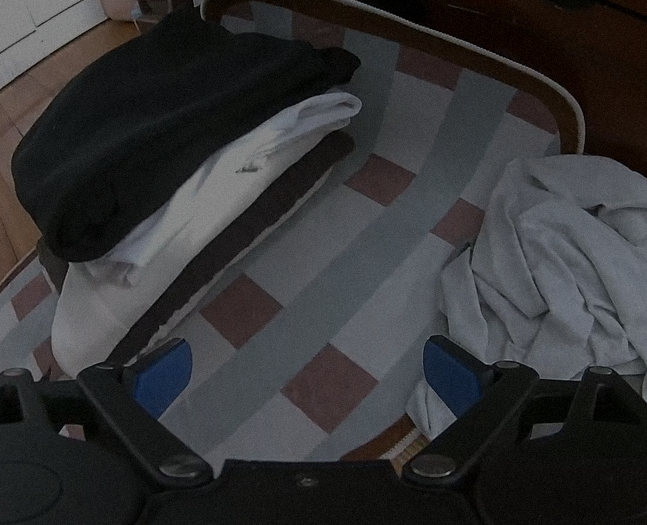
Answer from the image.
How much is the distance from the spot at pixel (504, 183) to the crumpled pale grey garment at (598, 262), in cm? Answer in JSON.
{"value_cm": 14.5}
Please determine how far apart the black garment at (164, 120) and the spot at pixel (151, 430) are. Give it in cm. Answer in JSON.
{"value_cm": 30.5}
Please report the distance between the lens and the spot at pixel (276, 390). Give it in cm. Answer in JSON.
{"value_cm": 38.6}
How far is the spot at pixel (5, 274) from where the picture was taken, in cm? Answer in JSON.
{"value_cm": 57.4}
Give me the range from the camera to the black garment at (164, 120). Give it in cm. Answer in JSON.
{"value_cm": 31.5}
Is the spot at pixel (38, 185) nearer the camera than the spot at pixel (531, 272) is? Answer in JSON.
{"value": true}
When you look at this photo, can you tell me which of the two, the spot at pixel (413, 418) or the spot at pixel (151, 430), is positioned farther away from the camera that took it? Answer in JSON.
{"value": "spot at pixel (413, 418)"}
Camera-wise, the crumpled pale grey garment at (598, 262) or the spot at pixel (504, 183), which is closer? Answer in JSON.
{"value": "crumpled pale grey garment at (598, 262)"}
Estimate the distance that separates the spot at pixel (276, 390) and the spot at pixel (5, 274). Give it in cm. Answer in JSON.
{"value_cm": 53.7}
